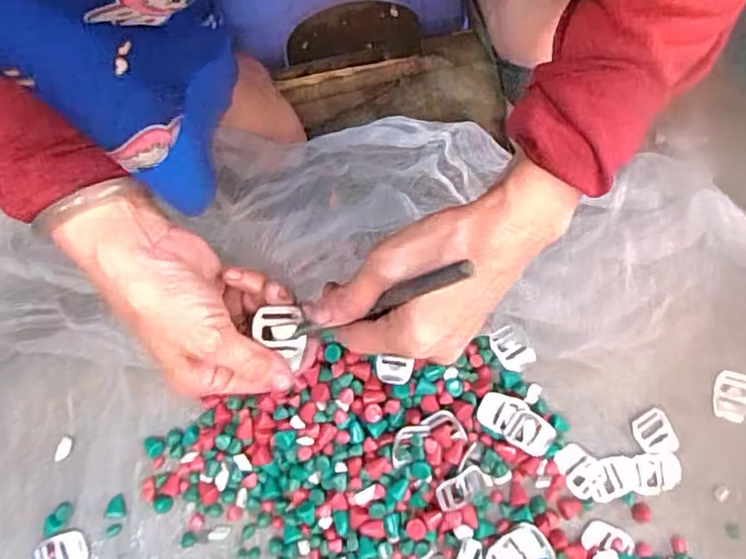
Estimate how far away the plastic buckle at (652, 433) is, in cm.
48.1
